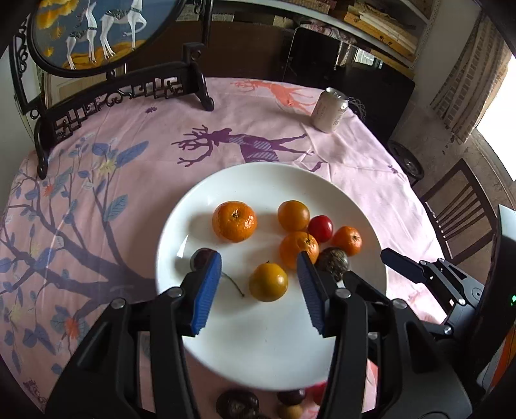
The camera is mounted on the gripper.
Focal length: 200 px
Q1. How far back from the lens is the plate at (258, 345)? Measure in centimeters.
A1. 15.5 cm

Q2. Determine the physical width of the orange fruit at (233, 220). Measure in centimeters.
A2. 4.4 cm

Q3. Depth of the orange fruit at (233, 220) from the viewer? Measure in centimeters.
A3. 18.9 cm

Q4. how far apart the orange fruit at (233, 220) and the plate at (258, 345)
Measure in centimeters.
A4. 12.7 cm

